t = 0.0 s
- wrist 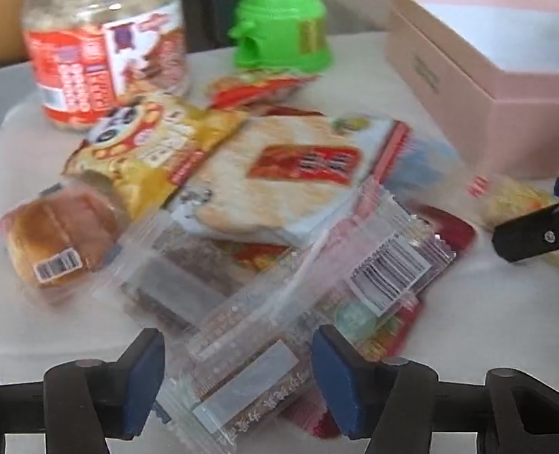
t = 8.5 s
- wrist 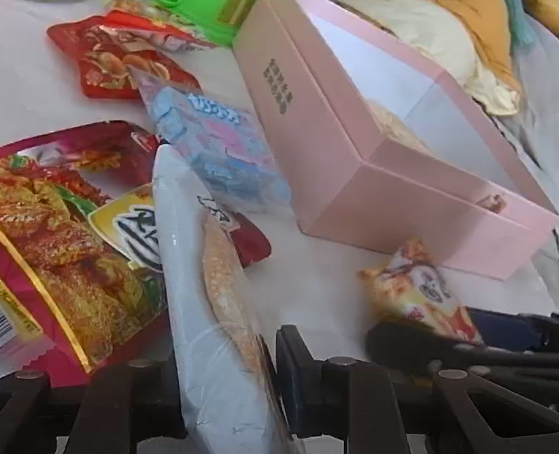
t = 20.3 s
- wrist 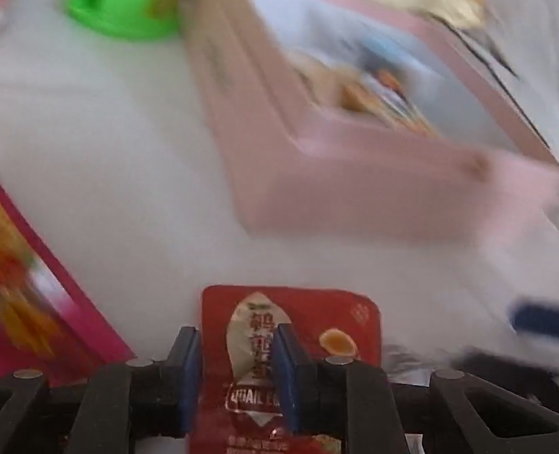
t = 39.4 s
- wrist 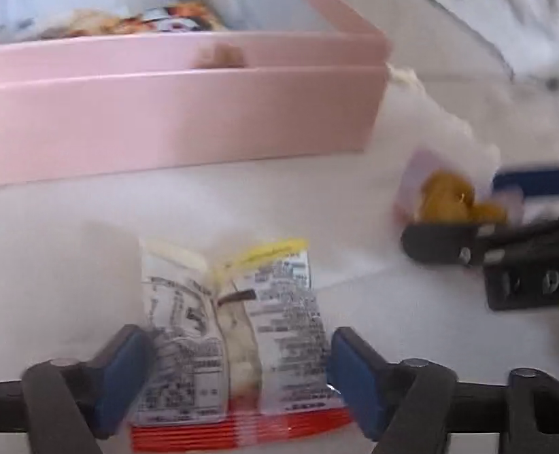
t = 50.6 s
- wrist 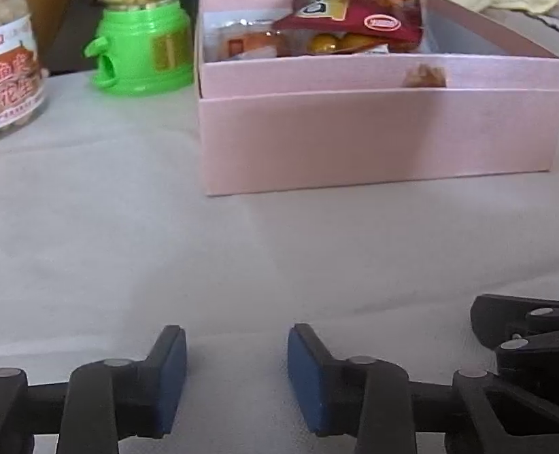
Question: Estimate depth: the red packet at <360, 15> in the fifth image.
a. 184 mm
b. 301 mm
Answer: b

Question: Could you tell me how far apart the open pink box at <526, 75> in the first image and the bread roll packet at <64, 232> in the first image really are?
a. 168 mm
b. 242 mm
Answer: b

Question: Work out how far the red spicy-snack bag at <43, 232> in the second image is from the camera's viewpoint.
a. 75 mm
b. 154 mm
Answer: b

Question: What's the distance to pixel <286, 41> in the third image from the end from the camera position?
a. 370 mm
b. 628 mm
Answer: a

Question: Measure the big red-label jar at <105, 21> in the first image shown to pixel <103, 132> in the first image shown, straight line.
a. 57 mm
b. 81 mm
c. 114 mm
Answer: b

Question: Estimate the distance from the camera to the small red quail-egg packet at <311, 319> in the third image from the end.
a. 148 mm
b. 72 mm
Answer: a

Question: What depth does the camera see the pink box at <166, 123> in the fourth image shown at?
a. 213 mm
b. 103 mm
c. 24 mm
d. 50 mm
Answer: a

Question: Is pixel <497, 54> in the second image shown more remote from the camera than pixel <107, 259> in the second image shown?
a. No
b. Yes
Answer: b

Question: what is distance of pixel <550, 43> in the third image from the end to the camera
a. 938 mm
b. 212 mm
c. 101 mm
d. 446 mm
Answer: a

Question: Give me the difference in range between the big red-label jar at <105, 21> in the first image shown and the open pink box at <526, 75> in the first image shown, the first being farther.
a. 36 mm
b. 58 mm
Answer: b

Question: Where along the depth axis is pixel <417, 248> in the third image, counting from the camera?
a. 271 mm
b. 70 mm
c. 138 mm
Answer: a

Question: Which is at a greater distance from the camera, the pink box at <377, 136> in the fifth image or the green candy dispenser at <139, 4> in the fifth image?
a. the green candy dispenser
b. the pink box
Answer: a

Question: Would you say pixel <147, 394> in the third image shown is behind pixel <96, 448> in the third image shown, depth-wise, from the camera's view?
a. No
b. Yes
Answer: b

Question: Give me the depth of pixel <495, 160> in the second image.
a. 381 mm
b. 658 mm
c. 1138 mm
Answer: a

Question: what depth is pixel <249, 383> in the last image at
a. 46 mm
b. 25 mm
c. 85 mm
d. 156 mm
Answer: d

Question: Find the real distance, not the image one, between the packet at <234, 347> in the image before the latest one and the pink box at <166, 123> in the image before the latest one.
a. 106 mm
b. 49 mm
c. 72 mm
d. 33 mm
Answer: a

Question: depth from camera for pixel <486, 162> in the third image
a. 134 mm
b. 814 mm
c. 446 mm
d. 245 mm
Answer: d

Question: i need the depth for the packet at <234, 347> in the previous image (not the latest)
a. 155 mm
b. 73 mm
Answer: a

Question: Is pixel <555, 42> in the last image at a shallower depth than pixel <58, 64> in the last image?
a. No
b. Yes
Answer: b

